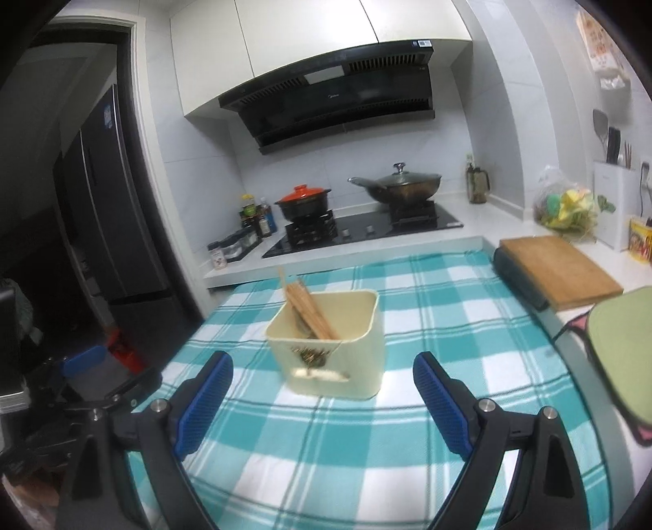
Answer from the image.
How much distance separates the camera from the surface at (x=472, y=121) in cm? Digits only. 83.6
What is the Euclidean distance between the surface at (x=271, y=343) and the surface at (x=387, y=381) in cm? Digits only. 19.2
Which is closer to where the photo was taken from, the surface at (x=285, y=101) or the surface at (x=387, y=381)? surface at (x=387, y=381)
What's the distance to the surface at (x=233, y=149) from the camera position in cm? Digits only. 120.5
